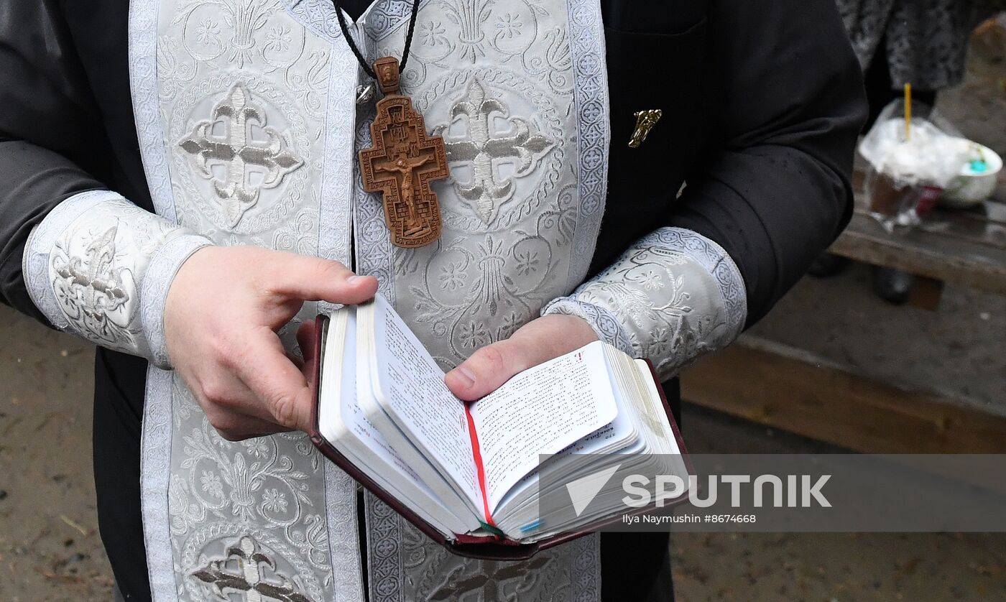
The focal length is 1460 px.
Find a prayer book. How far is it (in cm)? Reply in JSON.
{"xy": [490, 437], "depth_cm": 72.4}
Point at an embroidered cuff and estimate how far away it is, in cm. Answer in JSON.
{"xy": [664, 300], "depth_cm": 81.7}
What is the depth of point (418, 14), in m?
0.769
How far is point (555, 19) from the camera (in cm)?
78.0
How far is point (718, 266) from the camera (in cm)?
83.5
